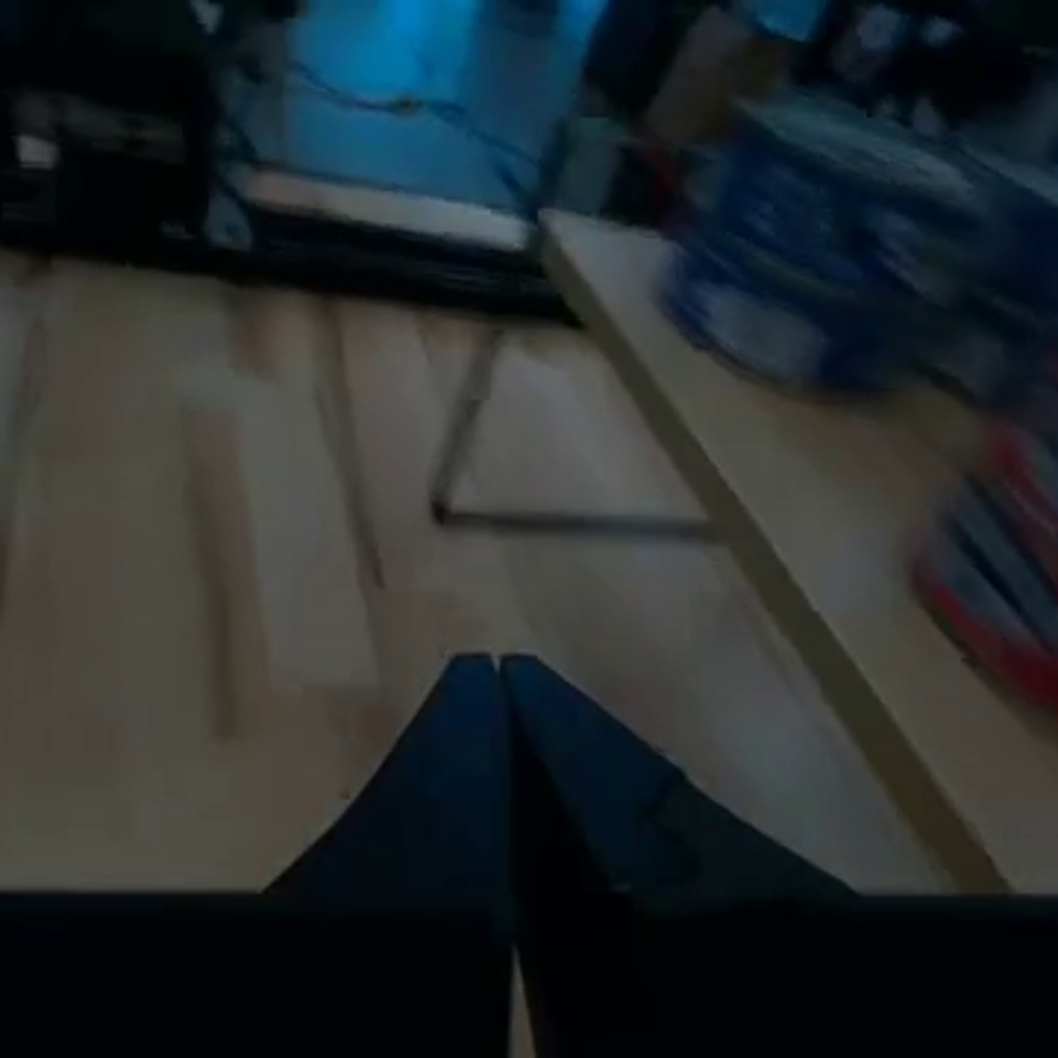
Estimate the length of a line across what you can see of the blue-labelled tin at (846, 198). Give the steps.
Real span ≈ 7.3 cm
Edge pixels: (726, 154), (979, 247)
Span in the image = √((979 - 726)² + (247 - 154)²) = 270 px
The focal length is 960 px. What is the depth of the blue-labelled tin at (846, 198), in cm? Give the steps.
Distance from the camera = focal length × real span / span in the image = 960 × 7.3 / 270 = 26.0 cm
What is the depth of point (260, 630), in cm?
36.1
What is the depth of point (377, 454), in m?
0.470
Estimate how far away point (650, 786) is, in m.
0.073
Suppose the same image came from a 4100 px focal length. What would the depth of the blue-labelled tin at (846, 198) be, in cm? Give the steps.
Distance from the camera = focal length × real span / span in the image = 4100 × 7.3 / 270 = 110.9 cm
